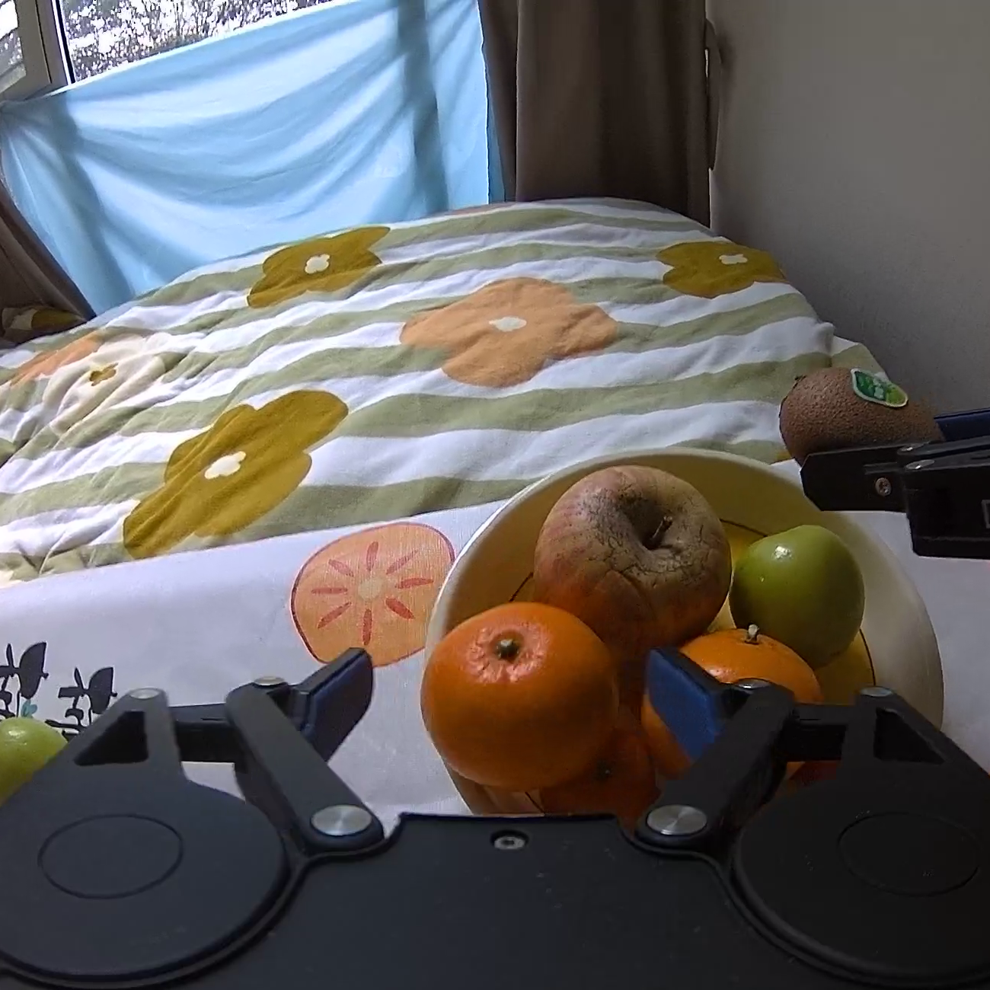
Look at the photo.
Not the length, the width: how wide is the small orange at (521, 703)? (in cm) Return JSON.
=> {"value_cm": 5}
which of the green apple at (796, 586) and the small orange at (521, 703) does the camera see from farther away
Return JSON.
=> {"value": "green apple"}
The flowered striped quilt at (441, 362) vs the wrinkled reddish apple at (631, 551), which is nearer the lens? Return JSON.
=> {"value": "wrinkled reddish apple"}
